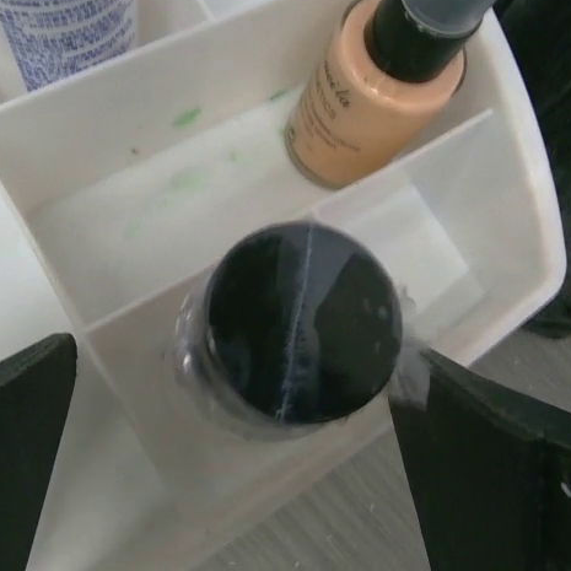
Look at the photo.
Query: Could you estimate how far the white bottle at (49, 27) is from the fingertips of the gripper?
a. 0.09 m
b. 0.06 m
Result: a. 0.09 m
